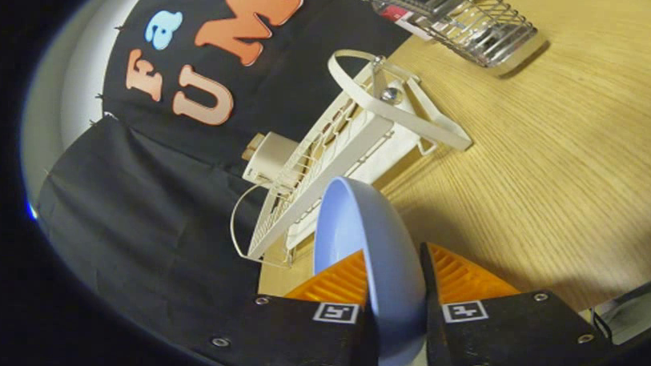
I wonder if the point at column 223, row 67 is further away from the camera than the wooden table at column 594, row 138. Return a boolean. true
Say which is nearer to the lens: the point at column 551, row 257 or the point at column 219, row 183. point at column 551, row 257
What's the depth to the point at column 443, row 283, in centimeters? 9.6
What is the true 3D distance from the point at column 443, row 283 to the wooden table at column 594, row 138, in centimeters? 12.8
Work out how far the point at column 216, row 201 is from the camera's viewpoint. Measure in centimeters. 114.7
Compare the depth of the point at column 462, row 203 and the point at column 202, row 103. Which is farther? point at column 202, row 103
